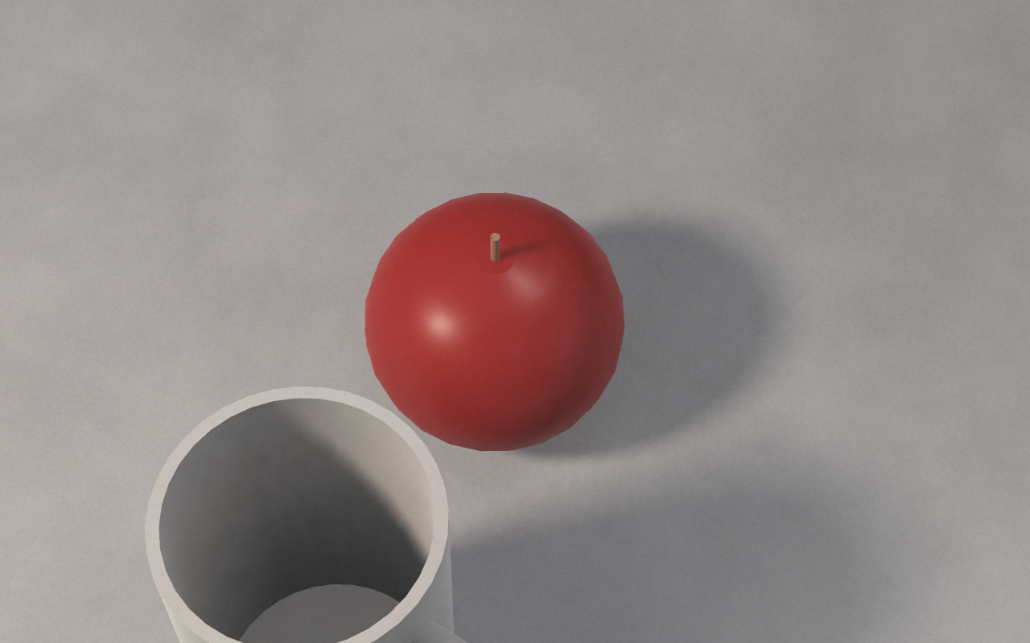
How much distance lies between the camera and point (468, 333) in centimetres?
47.3

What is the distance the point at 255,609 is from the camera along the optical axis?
0.489m

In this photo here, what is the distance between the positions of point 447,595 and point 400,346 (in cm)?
9.2

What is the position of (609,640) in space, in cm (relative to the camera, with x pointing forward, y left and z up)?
(49.6, -2.6, -8.9)

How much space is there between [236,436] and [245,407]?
0.41 inches

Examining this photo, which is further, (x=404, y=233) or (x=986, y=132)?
(x=986, y=132)

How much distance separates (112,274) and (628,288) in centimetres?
16.0

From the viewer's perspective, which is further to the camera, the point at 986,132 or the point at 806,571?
the point at 986,132

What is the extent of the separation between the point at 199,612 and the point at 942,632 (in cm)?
20.6

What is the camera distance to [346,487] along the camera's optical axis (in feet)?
1.452

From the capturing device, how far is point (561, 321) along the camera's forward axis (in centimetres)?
47.7

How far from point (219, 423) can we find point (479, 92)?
0.729ft

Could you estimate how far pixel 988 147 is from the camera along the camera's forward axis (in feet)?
1.914

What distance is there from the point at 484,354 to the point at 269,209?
125mm

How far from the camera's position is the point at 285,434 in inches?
16.45

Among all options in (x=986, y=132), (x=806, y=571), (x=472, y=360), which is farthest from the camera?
(x=986, y=132)

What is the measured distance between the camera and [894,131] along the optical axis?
58.6 cm

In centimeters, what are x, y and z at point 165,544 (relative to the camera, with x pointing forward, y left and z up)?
(39.5, 7.7, -4.9)

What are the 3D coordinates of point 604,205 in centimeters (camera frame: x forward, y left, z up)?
(57.0, -2.9, 3.7)

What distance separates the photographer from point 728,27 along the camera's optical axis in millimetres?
607

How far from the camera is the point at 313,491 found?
0.446m

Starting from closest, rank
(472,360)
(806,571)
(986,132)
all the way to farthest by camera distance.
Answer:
(472,360) → (806,571) → (986,132)

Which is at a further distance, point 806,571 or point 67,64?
point 67,64
